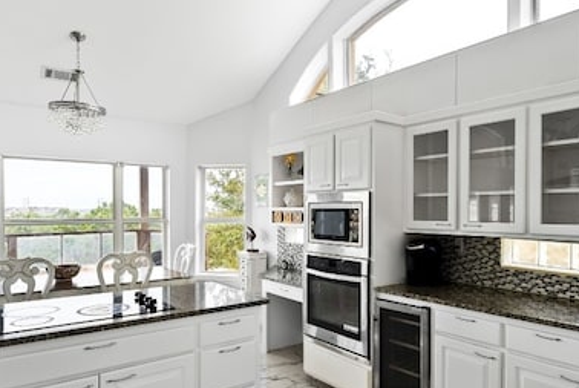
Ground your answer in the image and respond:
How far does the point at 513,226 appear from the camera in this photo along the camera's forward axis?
105 inches

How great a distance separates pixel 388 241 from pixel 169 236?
376cm

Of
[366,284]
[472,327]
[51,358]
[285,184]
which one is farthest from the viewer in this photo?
[285,184]

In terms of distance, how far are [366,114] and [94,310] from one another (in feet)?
6.99

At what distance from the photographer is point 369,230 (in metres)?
3.20

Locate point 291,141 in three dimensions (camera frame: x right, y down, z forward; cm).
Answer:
(3, -48, 429)

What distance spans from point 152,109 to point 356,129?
3366 millimetres

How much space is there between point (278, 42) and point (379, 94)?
64.9 inches

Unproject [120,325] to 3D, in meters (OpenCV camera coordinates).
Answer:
(-0.78, 0.62, 2.14)

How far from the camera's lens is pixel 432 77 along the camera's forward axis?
3.38 metres

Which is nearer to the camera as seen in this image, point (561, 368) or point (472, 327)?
point (561, 368)

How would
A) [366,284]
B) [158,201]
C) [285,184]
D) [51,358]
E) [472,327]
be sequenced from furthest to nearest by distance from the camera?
[158,201] > [285,184] > [366,284] > [472,327] > [51,358]

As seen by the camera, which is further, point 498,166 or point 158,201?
point 158,201

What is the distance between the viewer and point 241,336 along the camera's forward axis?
8.40ft

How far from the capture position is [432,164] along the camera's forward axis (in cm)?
324

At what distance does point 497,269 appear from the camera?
3.06 m

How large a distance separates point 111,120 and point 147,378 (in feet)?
14.3

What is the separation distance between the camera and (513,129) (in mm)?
2704

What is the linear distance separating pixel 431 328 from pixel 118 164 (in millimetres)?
4578

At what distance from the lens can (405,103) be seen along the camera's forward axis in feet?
11.7

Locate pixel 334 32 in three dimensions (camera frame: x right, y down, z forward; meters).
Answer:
(0.47, -1.61, 4.66)

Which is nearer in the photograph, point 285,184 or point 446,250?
point 446,250

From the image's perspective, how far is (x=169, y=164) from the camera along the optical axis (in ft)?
20.6
